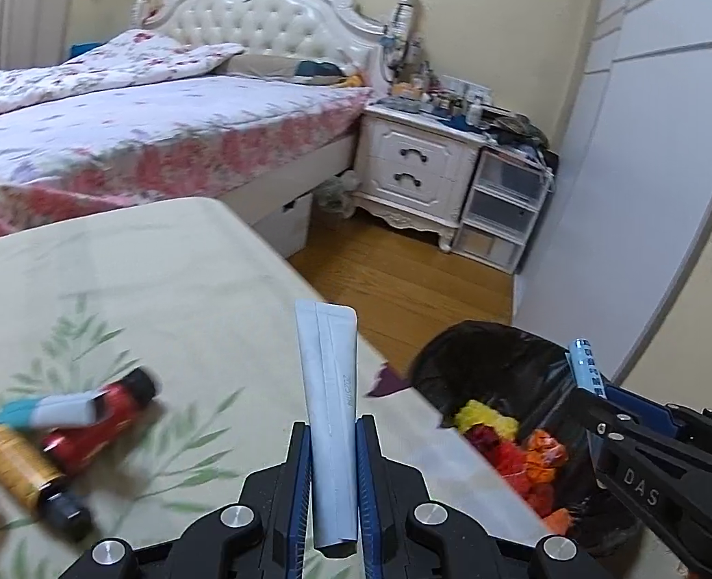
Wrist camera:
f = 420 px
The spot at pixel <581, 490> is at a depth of 36.8 cm.
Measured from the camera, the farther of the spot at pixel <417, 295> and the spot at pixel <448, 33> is the spot at pixel <448, 33>.
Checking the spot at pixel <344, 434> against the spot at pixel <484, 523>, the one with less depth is the spot at pixel <344, 434>.
